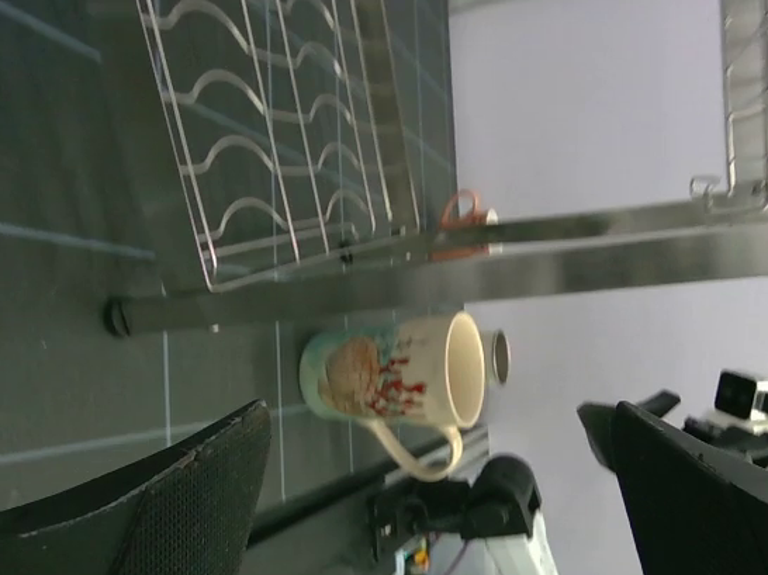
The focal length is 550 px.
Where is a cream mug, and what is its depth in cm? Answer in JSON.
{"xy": [414, 371], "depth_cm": 41.5}
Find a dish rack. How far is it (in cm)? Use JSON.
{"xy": [283, 200], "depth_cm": 41.5}
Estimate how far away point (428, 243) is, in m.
0.51
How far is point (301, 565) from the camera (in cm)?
44.7
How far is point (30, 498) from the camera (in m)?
0.26
